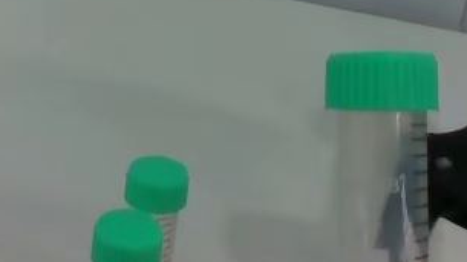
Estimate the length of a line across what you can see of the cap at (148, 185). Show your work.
Real size ≈ 2.0 cm
Endpoints: (126, 185), (187, 185)
Size in pixels = 187 − 126 = 61 px
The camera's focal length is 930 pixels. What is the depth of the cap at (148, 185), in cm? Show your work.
Distance from the camera = focal length × real size / size in pixels = 930 × 2.0 / 61 = 30.5 cm
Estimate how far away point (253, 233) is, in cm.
49.0
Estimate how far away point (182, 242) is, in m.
0.473
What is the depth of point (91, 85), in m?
0.625
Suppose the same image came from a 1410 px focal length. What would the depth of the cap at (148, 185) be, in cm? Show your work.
Distance from the camera = focal length × real size / size in pixels = 1410 × 2.0 / 61 = 46.2 cm
